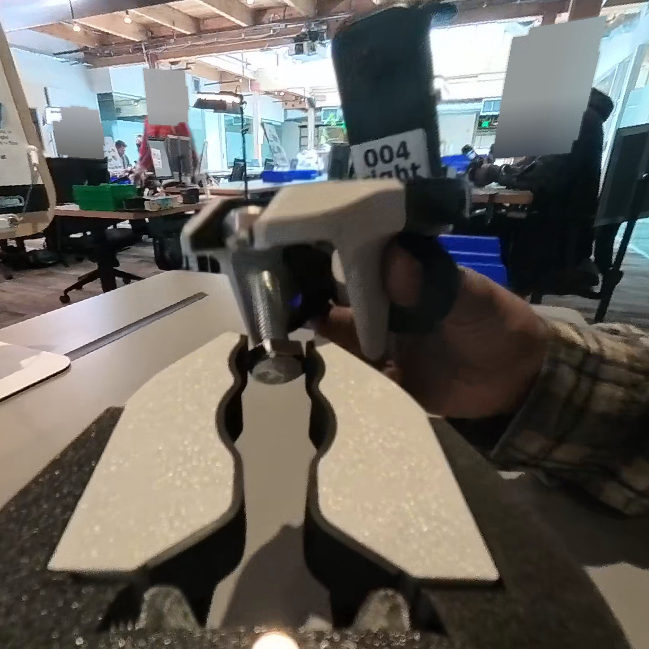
Compare point [214, 578] with point [383, 277]: which one is closer to the camera?
Point [214, 578]
distance camera point [270, 244]
Measure in mm.
Roughly 114 mm
Along the viewing direction, how far away is point [490, 257]? Measure in mm.
Roughly 669 mm
Determine the distance from point [490, 257] to point [214, 578]. Measure in mm.
Roughly 666 mm
Checking: how far is point [422, 475] from my camera right now? Measure in mm.
Roughly 79 mm
Could you estimate how far point [482, 246] is from the camera? Measure in mm.
Roughly 690 mm
